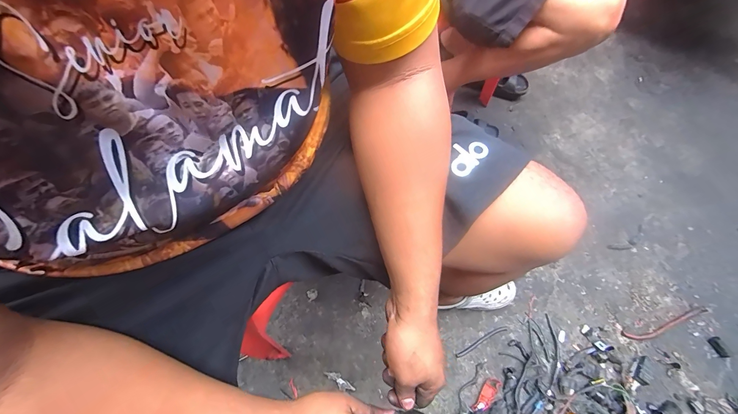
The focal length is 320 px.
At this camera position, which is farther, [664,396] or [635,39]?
[635,39]

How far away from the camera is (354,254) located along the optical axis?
0.378 metres

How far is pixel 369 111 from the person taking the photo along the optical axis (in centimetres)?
30.2

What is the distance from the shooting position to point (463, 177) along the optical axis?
0.354 m

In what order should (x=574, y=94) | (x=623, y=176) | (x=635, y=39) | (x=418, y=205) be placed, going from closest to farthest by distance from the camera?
(x=418, y=205), (x=623, y=176), (x=574, y=94), (x=635, y=39)

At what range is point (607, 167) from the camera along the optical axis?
1.047 meters

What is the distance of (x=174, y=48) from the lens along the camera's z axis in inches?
7.11

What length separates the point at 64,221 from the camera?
196 millimetres

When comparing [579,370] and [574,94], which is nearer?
[579,370]

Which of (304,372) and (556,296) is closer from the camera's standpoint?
(304,372)

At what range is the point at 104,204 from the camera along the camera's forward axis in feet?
0.682

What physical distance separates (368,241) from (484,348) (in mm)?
583

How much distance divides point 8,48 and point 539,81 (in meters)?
1.384

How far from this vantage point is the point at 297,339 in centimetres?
77.6

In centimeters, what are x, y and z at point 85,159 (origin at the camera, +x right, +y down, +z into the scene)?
(-16.4, -2.7, 18.7)

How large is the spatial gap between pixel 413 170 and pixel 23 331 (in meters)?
0.315

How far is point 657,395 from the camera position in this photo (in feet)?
2.466

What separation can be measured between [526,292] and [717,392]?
46.1 cm

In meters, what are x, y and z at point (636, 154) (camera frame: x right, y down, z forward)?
(0.893, -0.174, 1.082)

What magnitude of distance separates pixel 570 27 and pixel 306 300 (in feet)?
2.669

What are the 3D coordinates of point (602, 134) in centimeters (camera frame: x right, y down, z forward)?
(79.5, -24.7, 110.2)

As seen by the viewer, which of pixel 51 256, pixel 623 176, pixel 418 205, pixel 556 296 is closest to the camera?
pixel 51 256

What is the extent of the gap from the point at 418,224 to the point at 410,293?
68 millimetres
